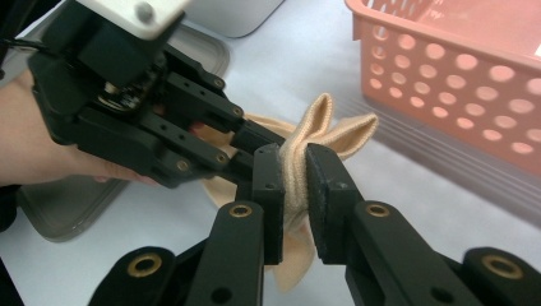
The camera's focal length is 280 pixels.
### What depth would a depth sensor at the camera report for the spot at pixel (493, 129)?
0.155 meters

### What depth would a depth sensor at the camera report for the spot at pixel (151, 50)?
0.115 meters

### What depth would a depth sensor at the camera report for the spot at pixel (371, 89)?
0.203 meters

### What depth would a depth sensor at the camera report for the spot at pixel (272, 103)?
0.237 meters

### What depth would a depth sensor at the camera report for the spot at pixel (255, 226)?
0.060 meters

